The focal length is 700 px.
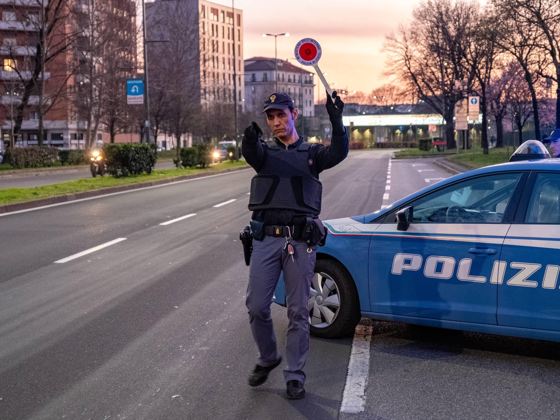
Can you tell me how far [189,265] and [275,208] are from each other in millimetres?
4805

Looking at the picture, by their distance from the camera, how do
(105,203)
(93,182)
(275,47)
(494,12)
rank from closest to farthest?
(105,203) → (93,182) → (494,12) → (275,47)

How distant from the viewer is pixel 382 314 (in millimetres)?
5193

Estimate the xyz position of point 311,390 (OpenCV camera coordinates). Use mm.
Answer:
(196, 1121, 4328)

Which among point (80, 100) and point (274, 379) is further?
point (80, 100)

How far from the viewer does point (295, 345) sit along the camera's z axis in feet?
13.9

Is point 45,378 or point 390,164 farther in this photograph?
point 390,164

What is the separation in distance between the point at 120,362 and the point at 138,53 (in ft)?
146

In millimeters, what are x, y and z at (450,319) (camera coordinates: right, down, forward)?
(1198, 770, 4901)

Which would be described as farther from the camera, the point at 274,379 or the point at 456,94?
the point at 456,94

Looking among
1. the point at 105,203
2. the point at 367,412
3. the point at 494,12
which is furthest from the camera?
the point at 494,12

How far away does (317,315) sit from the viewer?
546cm

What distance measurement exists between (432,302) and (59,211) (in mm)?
12307

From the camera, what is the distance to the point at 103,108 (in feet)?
164

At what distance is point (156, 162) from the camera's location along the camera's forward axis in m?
50.8

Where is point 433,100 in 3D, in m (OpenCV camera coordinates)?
(15.02, -10.68, 68.03)

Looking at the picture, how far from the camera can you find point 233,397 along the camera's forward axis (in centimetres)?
422

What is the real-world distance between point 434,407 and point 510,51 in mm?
27079

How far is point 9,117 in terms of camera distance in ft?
184

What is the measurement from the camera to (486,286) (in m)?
4.73

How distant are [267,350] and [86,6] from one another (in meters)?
50.0

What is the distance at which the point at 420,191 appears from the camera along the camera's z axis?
5268mm

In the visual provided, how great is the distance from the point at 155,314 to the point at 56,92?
140ft
